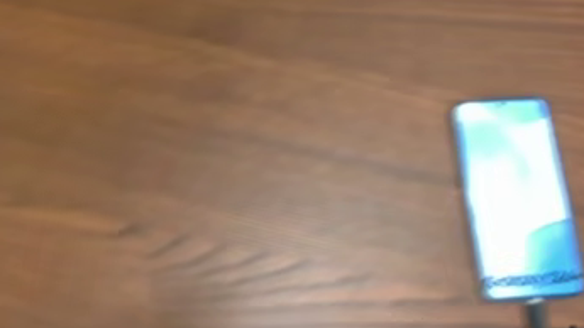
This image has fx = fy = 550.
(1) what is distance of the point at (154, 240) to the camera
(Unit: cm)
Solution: 40.8
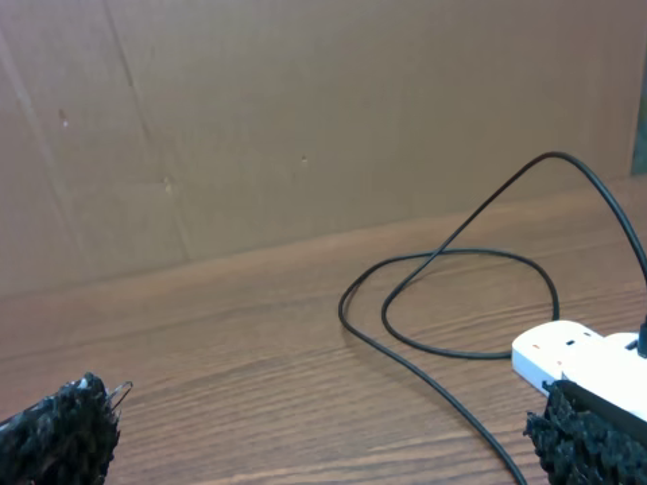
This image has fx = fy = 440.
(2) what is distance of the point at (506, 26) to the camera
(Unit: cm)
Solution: 55.0
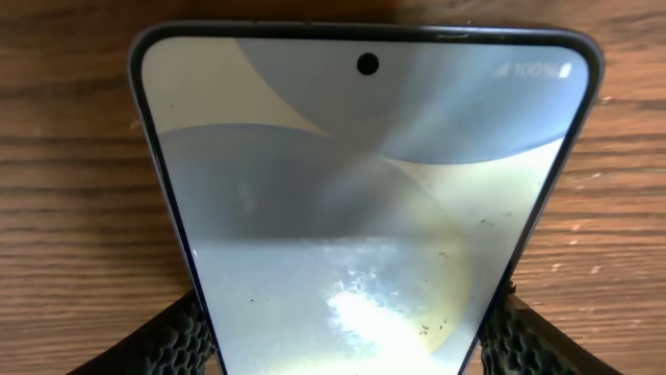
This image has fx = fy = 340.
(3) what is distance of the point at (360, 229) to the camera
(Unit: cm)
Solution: 7.1
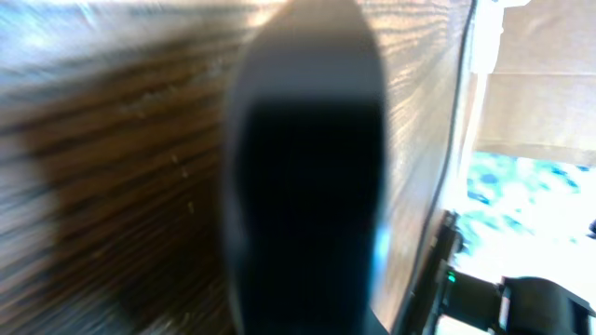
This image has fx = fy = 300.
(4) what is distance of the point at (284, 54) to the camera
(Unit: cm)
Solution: 10.4
